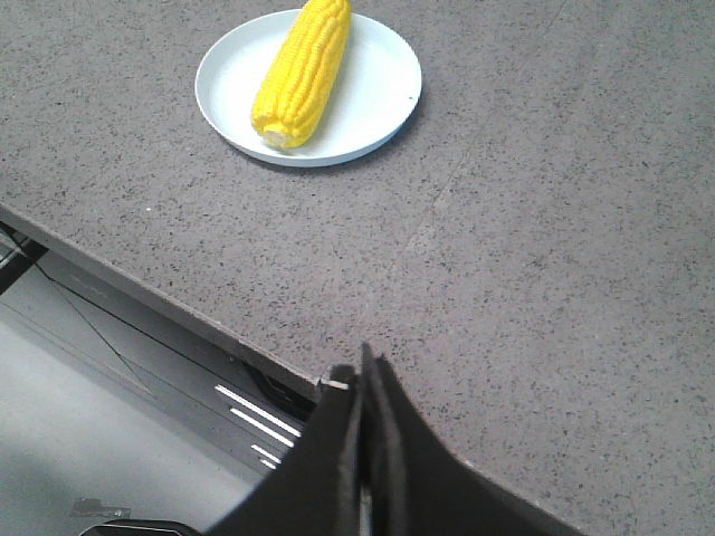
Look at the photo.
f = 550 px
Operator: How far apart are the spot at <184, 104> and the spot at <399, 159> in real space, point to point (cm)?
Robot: 18.7 centimetres
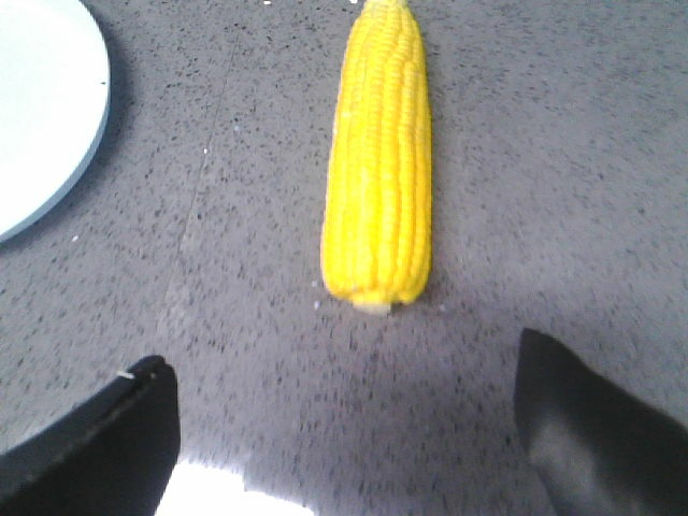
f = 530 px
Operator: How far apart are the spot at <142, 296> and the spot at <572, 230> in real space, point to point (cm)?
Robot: 22.5 centimetres
